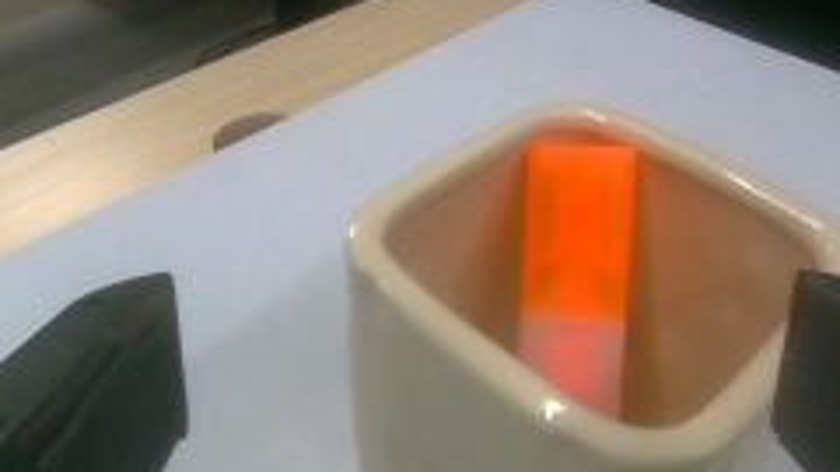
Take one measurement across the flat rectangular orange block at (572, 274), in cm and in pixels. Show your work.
Actual span ≈ 2.5 cm
Edge pixels: (519, 270), (627, 279)
Apparent span = √((627 − 519)² + (279 − 270)²) = 108 px
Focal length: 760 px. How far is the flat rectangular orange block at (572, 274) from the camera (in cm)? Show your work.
Depth = focal length × actual span / apparent span = 760 × 2.5 / 108 = 17.6 cm
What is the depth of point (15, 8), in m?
1.39
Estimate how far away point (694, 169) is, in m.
0.17
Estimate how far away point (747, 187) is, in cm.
16.0
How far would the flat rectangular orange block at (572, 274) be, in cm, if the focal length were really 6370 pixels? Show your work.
Depth = focal length × actual span / apparent span = 6370 × 2.5 / 108 = 147.5 cm
